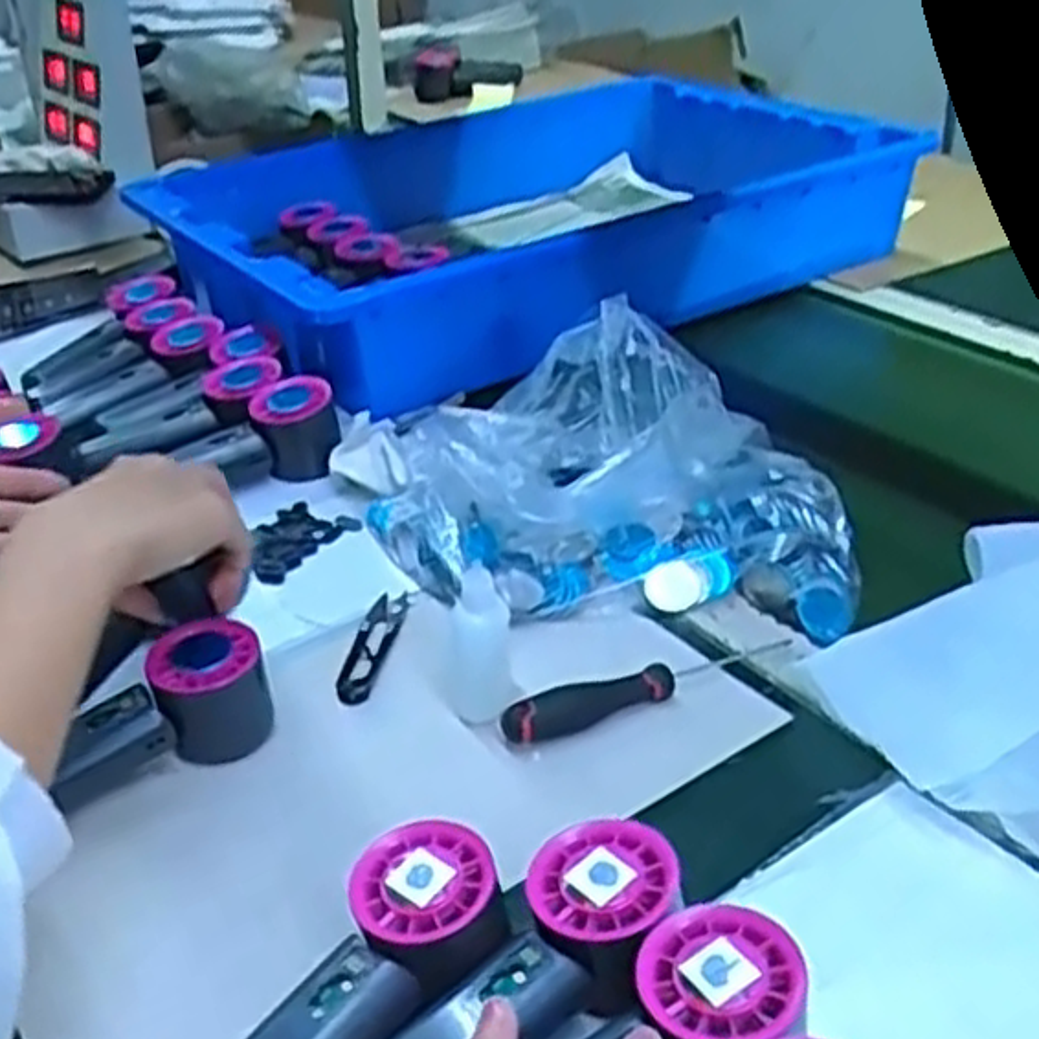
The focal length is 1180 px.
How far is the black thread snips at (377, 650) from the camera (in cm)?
66.1
